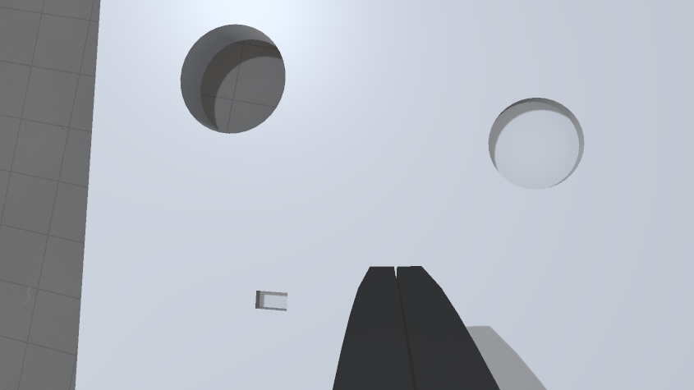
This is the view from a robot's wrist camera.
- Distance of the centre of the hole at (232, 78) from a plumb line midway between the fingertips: 0.077 meters
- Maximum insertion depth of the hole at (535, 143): 0.006 meters
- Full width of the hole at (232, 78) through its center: 0.034 meters
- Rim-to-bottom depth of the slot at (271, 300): 0.004 meters
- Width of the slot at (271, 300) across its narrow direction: 0.005 meters
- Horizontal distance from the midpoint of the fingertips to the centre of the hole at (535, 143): 0.050 meters
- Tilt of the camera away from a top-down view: 10°
